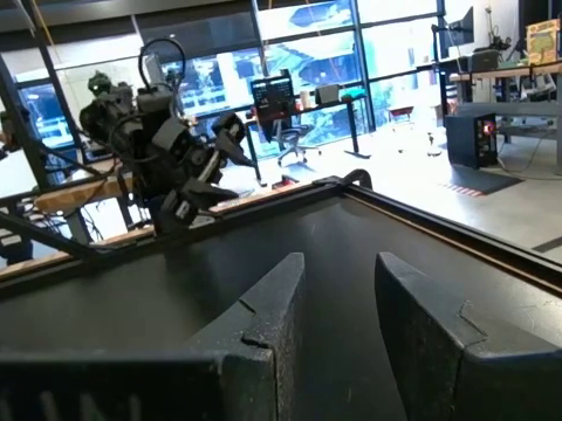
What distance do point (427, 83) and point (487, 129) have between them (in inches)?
56.35

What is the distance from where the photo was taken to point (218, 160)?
1.863ft

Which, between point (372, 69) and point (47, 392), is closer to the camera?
point (47, 392)

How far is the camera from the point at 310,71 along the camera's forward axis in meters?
3.785

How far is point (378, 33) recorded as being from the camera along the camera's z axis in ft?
12.610

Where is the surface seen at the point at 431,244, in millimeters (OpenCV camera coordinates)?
(183, 42, 450)

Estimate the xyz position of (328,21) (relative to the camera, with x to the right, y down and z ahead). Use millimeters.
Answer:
(474, -1878, 3739)

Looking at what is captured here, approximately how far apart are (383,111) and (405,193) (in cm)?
170.9

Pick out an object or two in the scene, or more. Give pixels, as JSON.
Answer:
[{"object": "table", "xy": [82, 195]}]

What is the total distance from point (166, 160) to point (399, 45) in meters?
4.020

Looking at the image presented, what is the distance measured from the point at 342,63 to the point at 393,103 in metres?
0.698

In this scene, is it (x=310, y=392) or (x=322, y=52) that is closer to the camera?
(x=310, y=392)

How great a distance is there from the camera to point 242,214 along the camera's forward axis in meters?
0.656

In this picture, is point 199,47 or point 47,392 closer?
point 47,392

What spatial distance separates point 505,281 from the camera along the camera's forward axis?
35.4 centimetres

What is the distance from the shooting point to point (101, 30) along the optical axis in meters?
3.117

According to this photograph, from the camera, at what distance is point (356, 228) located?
54.0cm

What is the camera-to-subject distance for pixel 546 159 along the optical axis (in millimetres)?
2645
